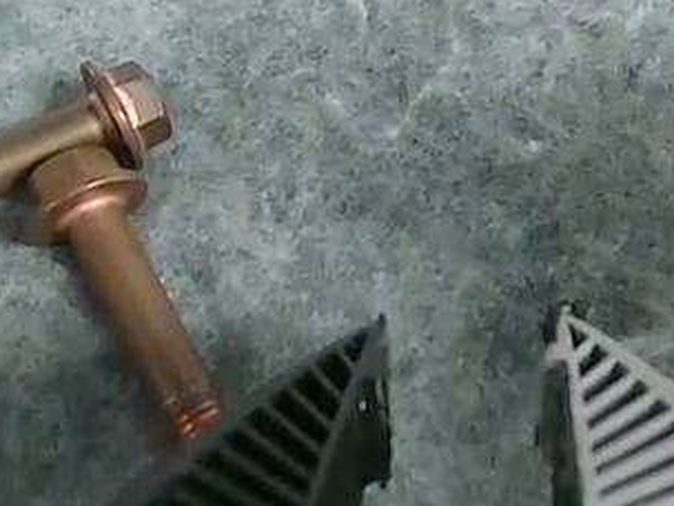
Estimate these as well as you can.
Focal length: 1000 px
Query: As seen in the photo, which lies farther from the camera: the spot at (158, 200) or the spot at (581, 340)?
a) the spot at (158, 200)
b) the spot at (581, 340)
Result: a)
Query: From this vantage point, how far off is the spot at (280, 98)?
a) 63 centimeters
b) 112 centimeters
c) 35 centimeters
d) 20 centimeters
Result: d)
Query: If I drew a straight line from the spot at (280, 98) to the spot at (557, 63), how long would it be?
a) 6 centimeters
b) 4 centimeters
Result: a)
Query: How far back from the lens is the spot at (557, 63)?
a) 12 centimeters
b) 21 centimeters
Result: b)
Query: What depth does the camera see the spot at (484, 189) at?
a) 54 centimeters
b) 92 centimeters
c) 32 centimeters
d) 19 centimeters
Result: d)
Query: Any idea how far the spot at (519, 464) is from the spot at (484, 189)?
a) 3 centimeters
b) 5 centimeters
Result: b)
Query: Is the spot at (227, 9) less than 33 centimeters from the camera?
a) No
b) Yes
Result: b)
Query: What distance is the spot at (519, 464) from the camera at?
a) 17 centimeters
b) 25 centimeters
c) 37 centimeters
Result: a)
